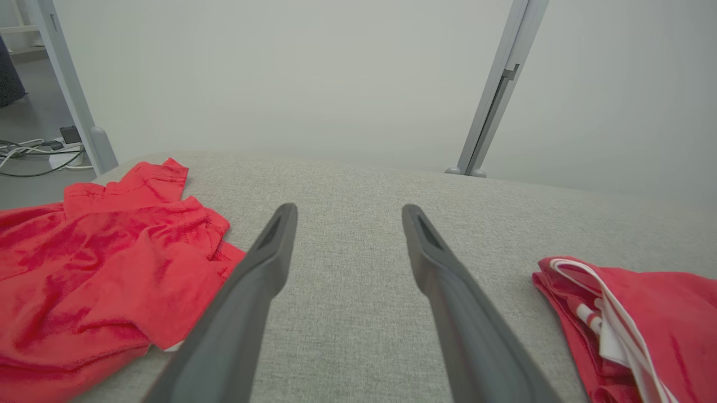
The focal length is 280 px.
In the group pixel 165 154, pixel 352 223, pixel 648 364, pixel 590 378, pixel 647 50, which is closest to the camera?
pixel 648 364

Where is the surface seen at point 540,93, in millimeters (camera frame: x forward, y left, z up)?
(599, -413, 229)

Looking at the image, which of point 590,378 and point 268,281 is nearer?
point 268,281

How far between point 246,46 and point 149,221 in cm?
49.2

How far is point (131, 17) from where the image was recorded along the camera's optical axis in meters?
0.552

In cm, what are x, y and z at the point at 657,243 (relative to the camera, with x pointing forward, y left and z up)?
(31.2, -36.7, -5.8)

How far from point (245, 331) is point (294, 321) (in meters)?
0.143

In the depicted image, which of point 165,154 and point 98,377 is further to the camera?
point 165,154

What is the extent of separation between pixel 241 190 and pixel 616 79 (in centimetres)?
78.9

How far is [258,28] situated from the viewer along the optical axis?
0.558 m

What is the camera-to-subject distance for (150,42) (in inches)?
22.79

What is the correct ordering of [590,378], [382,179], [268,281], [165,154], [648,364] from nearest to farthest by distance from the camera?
[268,281]
[648,364]
[590,378]
[382,179]
[165,154]

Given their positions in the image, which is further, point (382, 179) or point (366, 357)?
point (382, 179)

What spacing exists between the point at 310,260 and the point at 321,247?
0.019 m

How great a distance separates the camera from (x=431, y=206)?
0.327 metres

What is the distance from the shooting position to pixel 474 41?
55.0 cm

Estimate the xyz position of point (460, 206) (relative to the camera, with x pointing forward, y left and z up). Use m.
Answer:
(0.334, -0.128, -0.014)

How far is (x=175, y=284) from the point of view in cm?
17.7

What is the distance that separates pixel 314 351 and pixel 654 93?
34.39 inches

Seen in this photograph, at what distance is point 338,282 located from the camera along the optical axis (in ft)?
0.727

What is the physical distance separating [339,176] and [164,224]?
208 mm

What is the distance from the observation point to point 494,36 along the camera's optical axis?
0.543 metres

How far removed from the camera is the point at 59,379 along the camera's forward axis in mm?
129
